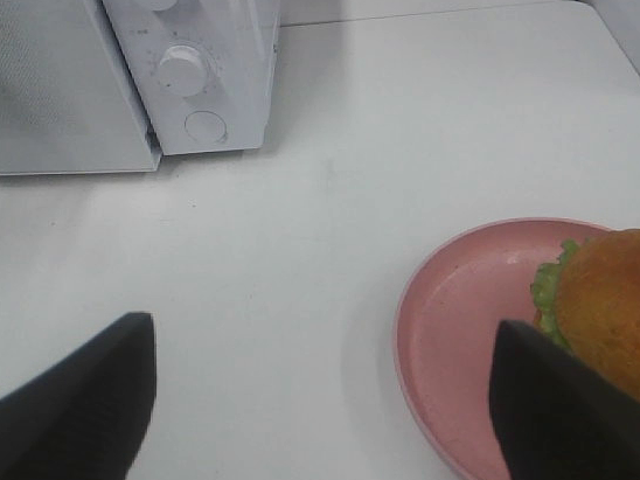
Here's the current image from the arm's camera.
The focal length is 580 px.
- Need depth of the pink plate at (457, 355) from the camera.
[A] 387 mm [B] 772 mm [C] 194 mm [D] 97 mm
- [A] 387 mm
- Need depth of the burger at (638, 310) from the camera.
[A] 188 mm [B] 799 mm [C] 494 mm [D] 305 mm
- [D] 305 mm
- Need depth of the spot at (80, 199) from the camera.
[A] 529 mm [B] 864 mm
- [A] 529 mm
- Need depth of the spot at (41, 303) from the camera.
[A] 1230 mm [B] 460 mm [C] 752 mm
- [B] 460 mm
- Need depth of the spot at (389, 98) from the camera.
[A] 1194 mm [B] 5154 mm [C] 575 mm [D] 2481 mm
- [C] 575 mm
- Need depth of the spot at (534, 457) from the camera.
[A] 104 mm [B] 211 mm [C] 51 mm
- [A] 104 mm
